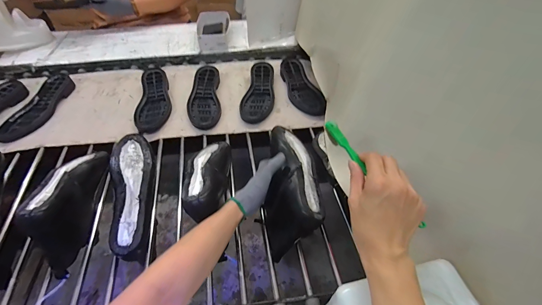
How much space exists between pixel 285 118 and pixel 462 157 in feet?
1.561

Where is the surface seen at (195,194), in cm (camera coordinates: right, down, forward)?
(-13.5, 7.4, 49.1)

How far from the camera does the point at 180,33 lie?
105.0cm

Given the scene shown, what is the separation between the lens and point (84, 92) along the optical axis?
851 millimetres

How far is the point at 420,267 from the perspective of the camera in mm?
331

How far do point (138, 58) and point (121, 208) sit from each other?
632 mm

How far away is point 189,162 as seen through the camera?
0.601 meters

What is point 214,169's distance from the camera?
55.9cm

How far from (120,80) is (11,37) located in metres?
0.402

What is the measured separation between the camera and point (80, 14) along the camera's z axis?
6.333 ft

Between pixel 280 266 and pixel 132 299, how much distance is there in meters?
0.435

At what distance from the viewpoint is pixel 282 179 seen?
0.555 m

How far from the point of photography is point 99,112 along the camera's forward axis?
790mm

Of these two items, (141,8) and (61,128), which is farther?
(141,8)

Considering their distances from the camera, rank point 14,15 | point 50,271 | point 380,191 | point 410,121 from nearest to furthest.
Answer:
point 380,191 → point 410,121 → point 50,271 → point 14,15

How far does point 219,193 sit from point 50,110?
615 millimetres

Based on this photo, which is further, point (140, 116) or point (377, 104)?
point (140, 116)

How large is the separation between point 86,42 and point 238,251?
968mm

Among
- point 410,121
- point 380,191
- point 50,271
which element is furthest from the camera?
point 50,271

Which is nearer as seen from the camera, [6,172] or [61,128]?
[6,172]

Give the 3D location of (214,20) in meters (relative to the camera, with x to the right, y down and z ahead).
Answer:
(-0.215, -0.505, 1.050)

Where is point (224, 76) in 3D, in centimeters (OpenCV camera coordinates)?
(-15.2, -25.1, 91.3)

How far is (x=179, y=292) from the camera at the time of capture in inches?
12.95
